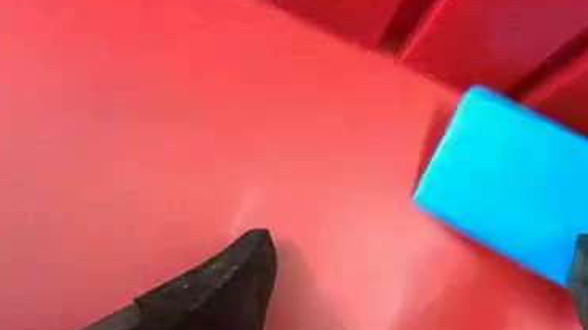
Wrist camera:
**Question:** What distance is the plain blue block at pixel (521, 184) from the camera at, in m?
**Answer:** 0.108

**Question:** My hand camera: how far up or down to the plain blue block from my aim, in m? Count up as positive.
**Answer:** 0.016

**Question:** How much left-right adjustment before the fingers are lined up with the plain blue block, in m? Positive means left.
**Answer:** -0.021

